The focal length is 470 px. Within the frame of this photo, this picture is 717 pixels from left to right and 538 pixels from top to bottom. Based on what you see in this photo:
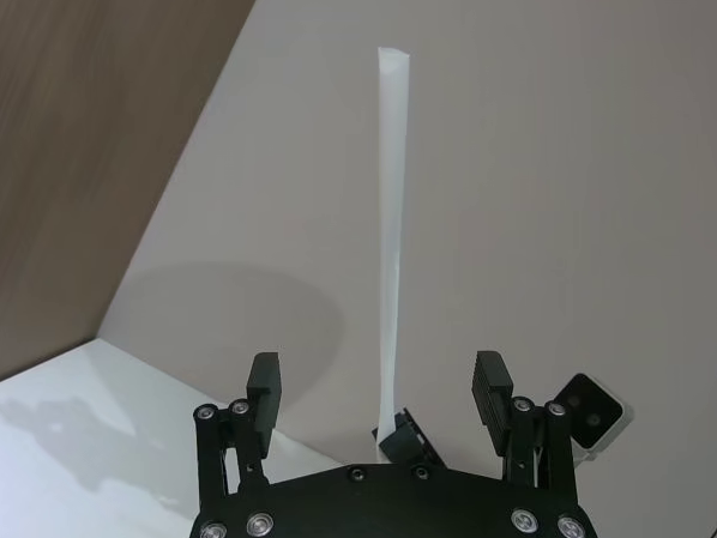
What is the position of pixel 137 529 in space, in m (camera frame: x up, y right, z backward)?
(-0.254, -0.216, -0.455)

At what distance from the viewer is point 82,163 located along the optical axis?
498mm

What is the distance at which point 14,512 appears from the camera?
41.3 cm

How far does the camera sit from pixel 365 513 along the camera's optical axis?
0.124 m

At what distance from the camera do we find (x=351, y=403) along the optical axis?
0.743 m

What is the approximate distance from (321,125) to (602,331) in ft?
1.656

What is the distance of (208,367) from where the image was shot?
752mm

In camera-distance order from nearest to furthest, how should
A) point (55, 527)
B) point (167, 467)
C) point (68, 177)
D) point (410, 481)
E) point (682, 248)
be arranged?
point (410, 481) → point (55, 527) → point (68, 177) → point (167, 467) → point (682, 248)

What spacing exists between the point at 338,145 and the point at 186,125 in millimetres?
217

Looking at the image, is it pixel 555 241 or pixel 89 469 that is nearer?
pixel 89 469

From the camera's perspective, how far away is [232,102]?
67.8 cm

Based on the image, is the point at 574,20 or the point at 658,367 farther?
the point at 658,367

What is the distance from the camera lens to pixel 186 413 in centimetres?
68.3

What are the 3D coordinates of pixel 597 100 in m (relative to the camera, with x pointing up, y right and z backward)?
(0.227, 0.321, -0.629)

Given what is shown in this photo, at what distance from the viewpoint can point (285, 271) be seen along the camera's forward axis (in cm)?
71.7

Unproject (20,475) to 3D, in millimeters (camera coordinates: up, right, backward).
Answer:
(-199, -325, -450)

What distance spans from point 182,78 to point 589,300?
630 millimetres

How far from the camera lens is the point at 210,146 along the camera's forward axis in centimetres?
69.2

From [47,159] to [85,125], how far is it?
52 mm

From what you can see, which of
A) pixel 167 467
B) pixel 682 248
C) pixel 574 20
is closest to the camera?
pixel 167 467

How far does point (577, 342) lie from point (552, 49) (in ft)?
1.347

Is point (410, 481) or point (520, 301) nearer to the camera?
point (410, 481)

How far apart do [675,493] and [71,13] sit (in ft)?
3.205
